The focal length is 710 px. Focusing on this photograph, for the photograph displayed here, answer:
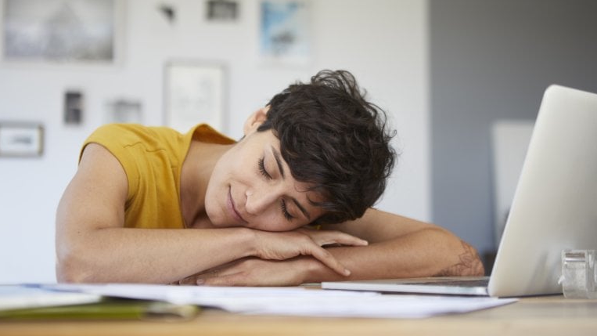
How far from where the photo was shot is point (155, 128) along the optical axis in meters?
1.56

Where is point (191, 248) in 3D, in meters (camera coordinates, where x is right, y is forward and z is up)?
(-0.17, 1.14, -0.13)

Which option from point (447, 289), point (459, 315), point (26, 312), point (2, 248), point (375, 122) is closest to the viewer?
point (26, 312)

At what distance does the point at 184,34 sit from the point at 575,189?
11.4ft

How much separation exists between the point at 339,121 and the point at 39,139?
9.65 ft

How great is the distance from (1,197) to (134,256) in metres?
3.08

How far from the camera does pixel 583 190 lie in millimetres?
911

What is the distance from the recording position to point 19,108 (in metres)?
3.93

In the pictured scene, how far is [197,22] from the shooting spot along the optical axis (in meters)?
4.12

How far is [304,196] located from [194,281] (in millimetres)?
265

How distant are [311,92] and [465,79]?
3.01 metres

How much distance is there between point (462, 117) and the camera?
13.9 feet

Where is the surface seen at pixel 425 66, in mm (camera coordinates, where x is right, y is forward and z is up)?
(761, 4289, 611)

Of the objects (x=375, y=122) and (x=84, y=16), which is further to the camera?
(x=84, y=16)

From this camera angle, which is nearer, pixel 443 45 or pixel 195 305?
pixel 195 305

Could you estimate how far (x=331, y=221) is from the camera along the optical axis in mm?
1535

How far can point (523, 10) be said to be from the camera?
4.40 meters

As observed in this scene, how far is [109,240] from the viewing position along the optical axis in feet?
3.61

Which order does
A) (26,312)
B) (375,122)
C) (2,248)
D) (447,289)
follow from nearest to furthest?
(26,312)
(447,289)
(375,122)
(2,248)

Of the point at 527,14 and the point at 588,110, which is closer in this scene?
the point at 588,110

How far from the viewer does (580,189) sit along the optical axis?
0.90 m

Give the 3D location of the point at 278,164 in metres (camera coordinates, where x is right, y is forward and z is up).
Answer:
(-0.04, 1.31, 0.01)

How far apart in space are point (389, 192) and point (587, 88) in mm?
1417
